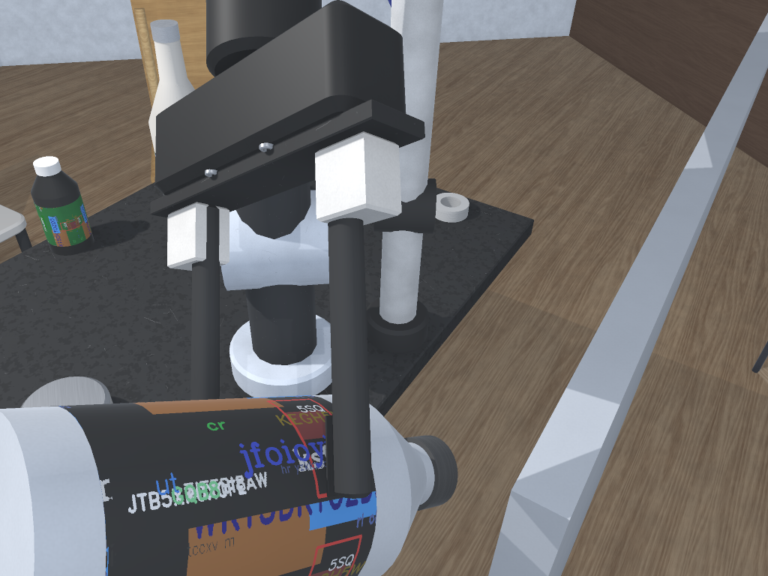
(1) Depth estimate for the point at x=403, y=265, please. (Unit: m) Tell me briefly.
Solution: The depth is 0.7 m.
(2) How far is the point at x=637, y=512 from me, looking through this camera (m)? Tell me briefly.
Solution: Looks like 1.6 m.
(3) quick check: the bottle at x=204, y=490 or the point at x=570, y=196 closer to cam? Tell me briefly.
Solution: The closer one is the bottle at x=204, y=490.
(4) Which one is more distant from the lens: the point at x=767, y=466 or the point at x=10, y=110? Tell me briefly.
Solution: Farther: the point at x=10, y=110
(5) Does the point at x=205, y=491 lie farther from the camera than the point at x=517, y=97? Yes or no?
Solution: No.
(6) How long would a straight line from the bottle at x=204, y=490 to the point at x=570, y=196 be (m)? Tell me briefly.
Solution: 2.7 m
